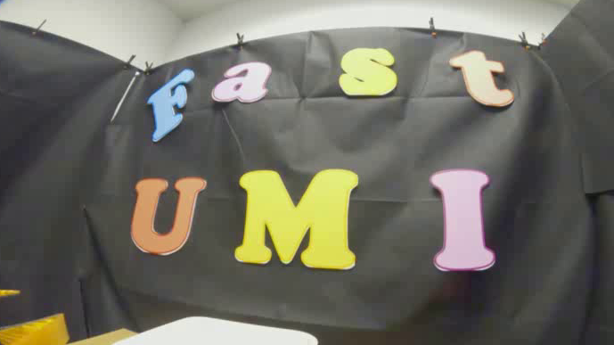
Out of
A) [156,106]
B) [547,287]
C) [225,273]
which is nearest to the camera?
[547,287]

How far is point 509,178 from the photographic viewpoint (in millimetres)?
625

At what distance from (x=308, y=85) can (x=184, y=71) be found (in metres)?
0.636

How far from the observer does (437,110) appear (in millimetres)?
776

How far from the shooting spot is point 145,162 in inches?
39.79

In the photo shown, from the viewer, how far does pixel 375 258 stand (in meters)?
0.677

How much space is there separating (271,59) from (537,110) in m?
0.969

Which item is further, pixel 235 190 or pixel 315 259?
pixel 235 190

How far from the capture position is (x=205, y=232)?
2.747 ft

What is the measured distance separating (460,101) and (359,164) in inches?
15.57

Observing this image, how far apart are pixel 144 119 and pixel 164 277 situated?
77.8 centimetres

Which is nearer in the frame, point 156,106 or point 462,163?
point 462,163

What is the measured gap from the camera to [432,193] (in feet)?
2.279

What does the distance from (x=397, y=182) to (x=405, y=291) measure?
1.082 ft

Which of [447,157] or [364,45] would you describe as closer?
[447,157]

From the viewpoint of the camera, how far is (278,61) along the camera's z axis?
104.5 cm

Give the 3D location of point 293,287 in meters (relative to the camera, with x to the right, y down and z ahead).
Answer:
(-0.039, 0.351, 0.709)

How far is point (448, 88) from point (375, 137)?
0.312 meters

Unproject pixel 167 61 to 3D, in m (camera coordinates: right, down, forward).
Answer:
(-0.802, -0.787, 1.408)

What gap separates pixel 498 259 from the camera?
1.875 feet

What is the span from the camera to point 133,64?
1.253 m

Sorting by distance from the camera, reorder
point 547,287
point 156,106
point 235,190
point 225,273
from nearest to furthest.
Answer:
point 547,287
point 225,273
point 235,190
point 156,106

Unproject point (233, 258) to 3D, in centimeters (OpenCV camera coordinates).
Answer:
(-22.5, 28.2, 78.9)
